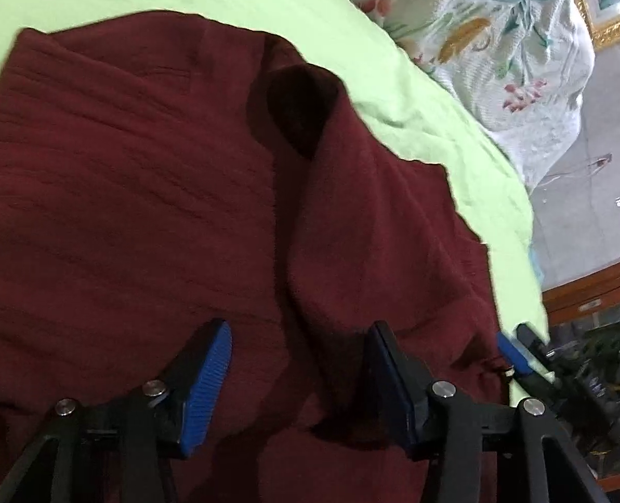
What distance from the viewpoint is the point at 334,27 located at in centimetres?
28.3

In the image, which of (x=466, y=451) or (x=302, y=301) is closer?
(x=466, y=451)

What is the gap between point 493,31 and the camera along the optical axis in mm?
377

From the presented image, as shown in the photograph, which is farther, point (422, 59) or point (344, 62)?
point (422, 59)

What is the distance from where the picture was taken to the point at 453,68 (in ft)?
1.471

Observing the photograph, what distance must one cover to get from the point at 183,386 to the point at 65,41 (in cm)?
14.7

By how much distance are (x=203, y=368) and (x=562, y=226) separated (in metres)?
1.943

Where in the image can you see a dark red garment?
(140, 207)

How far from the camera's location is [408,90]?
0.370 metres

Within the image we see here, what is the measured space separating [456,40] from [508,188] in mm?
381

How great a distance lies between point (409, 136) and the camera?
360mm

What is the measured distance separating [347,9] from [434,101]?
20.0cm

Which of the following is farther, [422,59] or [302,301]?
[422,59]

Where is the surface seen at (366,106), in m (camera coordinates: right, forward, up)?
(0.059, 0.305, 0.149)

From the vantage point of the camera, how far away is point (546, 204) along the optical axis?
1340 mm

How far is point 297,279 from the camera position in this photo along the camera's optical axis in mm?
141

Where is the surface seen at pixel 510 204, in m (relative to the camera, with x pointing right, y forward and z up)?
(0.459, 0.628, 0.105)

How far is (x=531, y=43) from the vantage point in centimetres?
40.0
